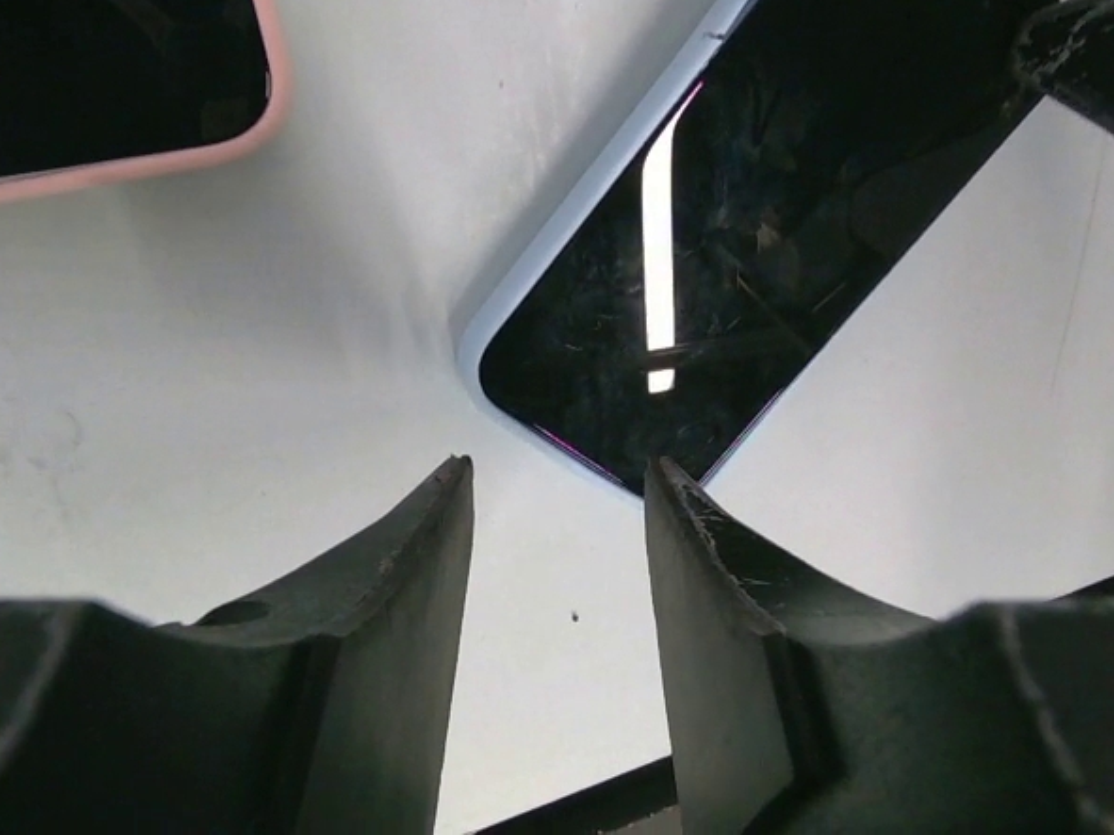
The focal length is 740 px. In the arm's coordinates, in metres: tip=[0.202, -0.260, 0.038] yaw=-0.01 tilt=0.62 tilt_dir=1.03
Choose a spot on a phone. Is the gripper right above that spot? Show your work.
Phone: pixel (843, 91)
Spot straight below the gripper: (529, 439)
Error right in the picture: about 0.071 m
Error up in the picture: about 0.073 m
Picture right, in the arm's axes = (cos(yaw), sin(yaw)) = (cos(-0.01), sin(-0.01)) = (1.000, -0.010)
Picture up, in the arm's axes = (-sin(yaw), cos(yaw)) = (0.010, 1.000)
Move = error right * picture right + error up * picture up = 0.071 * (1.000, -0.010) + 0.073 * (0.010, 1.000) = (0.072, 0.072) m
Goal = tip + move = (0.202, -0.260) + (0.072, 0.072) = (0.274, -0.188) m
Distance to move = sqrt(0.072^2 + 0.072^2) = 0.102 m
Lined up (within 0.02 m)? 0.102 >= 0.02, so no
